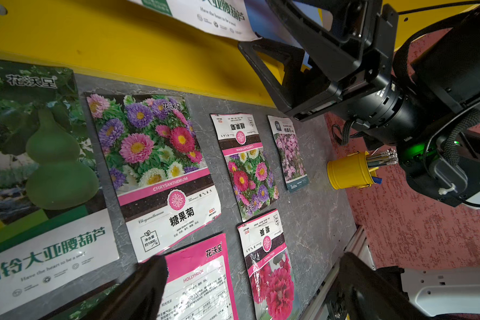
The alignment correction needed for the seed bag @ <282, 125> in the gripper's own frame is 2.9 in right and 1.7 in down.
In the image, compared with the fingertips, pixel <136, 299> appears lower.
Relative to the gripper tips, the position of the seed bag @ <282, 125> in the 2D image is higher.
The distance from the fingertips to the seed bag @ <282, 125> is 14.8 in.
